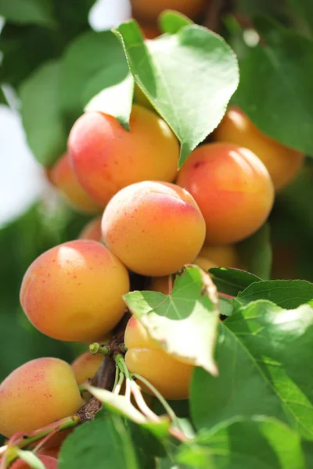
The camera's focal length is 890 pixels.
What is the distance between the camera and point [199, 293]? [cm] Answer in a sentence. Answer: From the lens, point [199, 293] is about 32.2 centimeters away.
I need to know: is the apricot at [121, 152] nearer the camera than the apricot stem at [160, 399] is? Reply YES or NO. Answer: NO
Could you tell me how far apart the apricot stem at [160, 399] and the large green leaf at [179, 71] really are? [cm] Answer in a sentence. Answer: Going straight from the apricot stem at [160, 399] to the large green leaf at [179, 71] covers 14.5 centimeters.
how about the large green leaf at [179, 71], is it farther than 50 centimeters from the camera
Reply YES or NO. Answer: NO
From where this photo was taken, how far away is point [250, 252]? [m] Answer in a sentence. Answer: Seen from the camera, point [250, 252] lies at a depth of 0.416 meters.
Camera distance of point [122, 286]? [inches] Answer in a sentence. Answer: The camera sees point [122, 286] at a depth of 14.4 inches.
